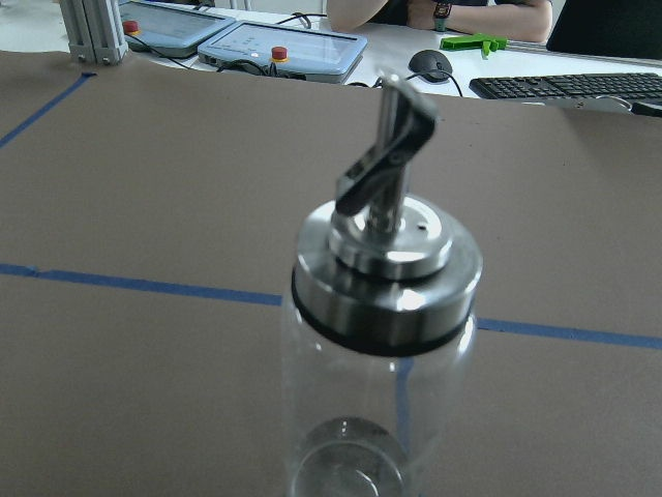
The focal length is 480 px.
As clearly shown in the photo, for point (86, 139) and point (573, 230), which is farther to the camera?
point (86, 139)

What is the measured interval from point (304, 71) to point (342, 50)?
0.463ft

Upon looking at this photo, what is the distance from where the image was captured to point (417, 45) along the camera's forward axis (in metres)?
1.114

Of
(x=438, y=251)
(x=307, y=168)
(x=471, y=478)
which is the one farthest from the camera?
(x=307, y=168)

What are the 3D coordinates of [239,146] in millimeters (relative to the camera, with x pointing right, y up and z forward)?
(-97, 105, 500)

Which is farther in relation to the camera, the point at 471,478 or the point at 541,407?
the point at 541,407

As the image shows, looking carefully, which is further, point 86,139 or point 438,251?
point 86,139

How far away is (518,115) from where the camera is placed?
0.608 m

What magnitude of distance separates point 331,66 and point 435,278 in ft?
2.710

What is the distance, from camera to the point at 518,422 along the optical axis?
0.911 ft

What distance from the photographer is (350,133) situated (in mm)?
540

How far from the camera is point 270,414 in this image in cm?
27.1

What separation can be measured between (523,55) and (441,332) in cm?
115.0

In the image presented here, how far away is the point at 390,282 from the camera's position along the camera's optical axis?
5.29 inches

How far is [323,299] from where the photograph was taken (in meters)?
0.138

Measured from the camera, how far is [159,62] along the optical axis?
0.912 metres

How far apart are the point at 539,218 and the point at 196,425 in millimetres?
340

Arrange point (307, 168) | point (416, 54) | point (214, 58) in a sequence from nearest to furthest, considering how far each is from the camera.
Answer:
1. point (307, 168)
2. point (214, 58)
3. point (416, 54)

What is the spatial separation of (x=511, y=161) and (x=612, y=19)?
338mm

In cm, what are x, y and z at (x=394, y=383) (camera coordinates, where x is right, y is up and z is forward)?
(2.0, -4.3, 15.0)

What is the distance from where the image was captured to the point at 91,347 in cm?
29.7

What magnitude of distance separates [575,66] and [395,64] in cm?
41.4

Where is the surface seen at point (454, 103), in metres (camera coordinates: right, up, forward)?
(0.159, 0.188, 0.624)
